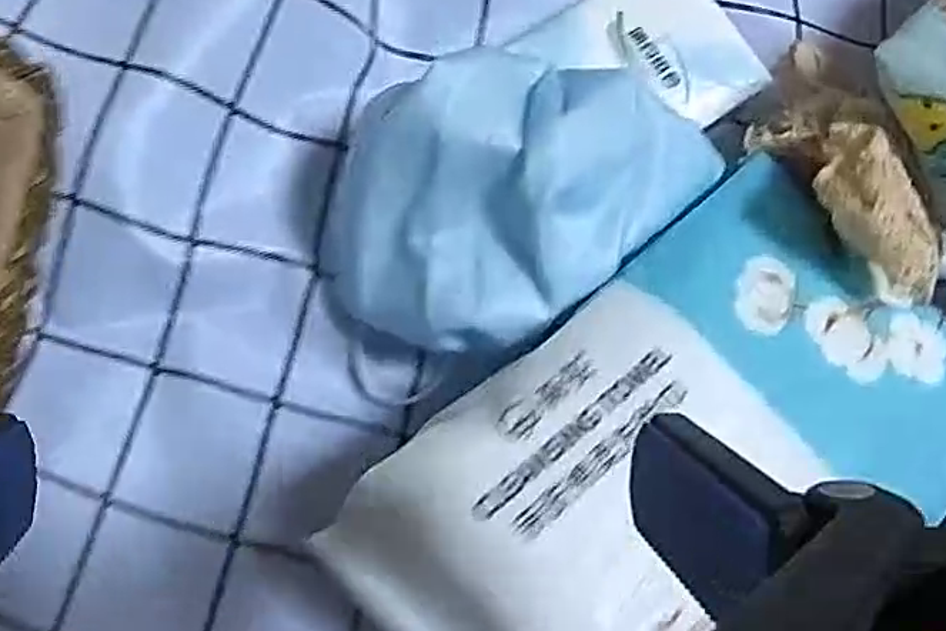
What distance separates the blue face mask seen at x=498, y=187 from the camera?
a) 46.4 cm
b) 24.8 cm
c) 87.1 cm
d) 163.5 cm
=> b
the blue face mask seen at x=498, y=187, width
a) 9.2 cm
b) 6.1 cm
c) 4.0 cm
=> a
